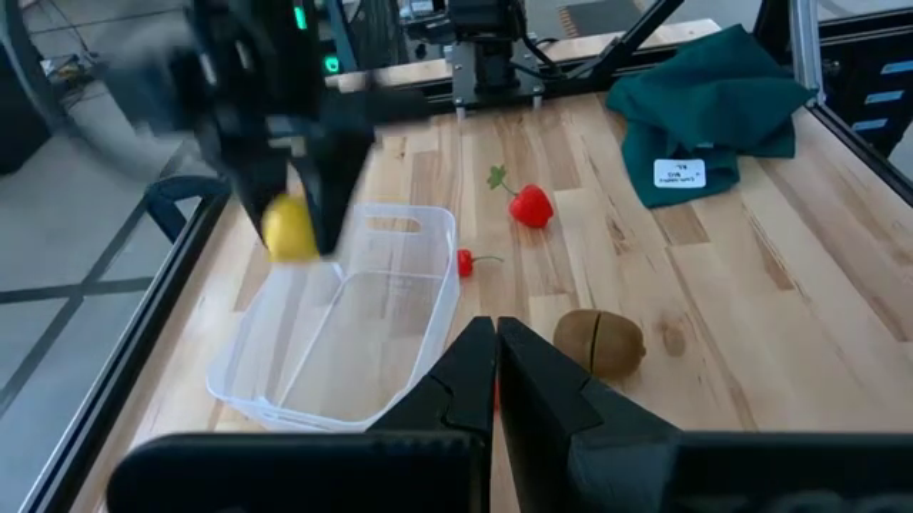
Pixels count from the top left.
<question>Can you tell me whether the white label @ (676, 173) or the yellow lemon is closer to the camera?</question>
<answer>The yellow lemon.</answer>
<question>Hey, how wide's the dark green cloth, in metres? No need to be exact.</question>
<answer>0.21 m.</answer>
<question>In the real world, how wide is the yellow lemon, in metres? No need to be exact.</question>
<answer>0.03 m.</answer>
